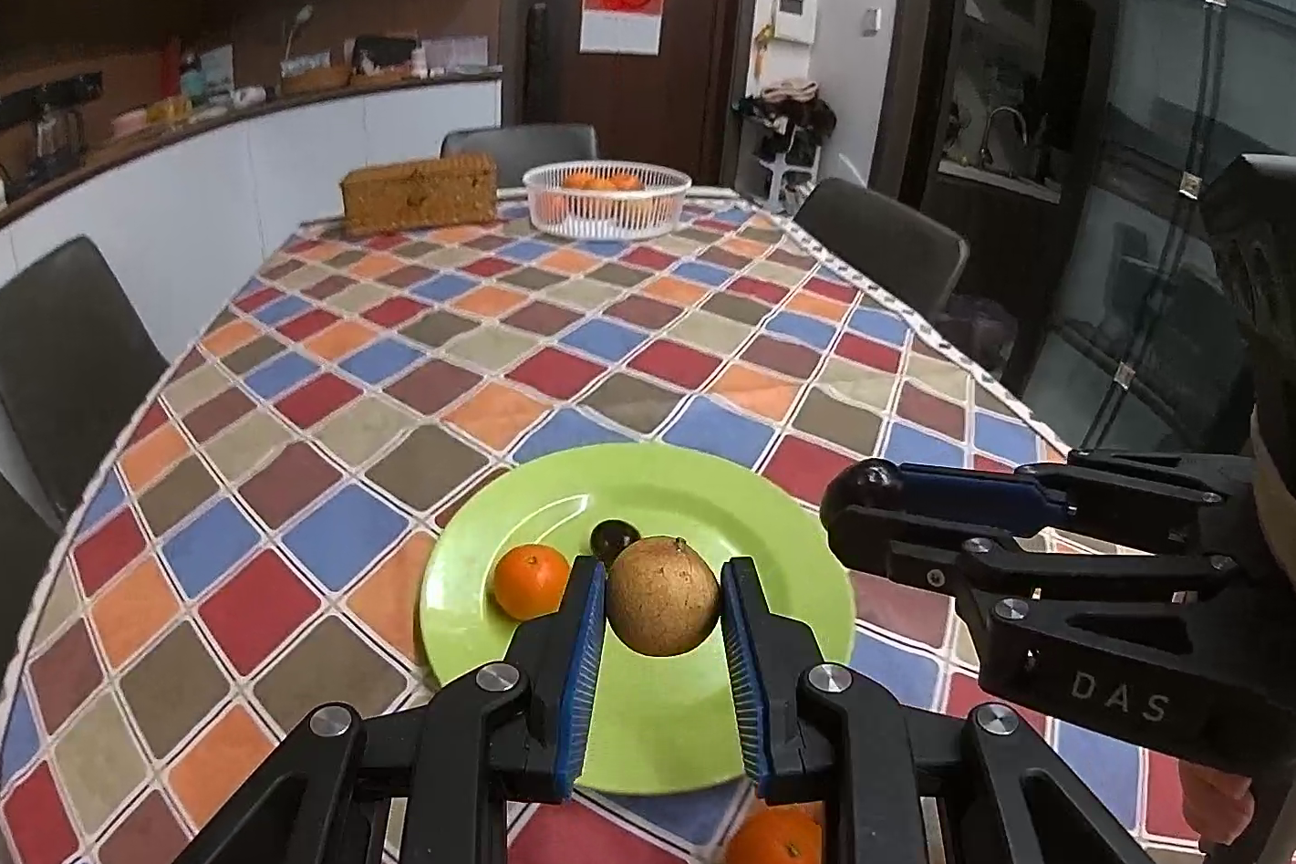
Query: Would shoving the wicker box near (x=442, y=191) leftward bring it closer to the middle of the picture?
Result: no
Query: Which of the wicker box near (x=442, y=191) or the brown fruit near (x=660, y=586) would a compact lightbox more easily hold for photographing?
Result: the brown fruit
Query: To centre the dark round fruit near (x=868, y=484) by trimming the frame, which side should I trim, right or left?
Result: left
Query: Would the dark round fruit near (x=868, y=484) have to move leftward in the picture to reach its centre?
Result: yes
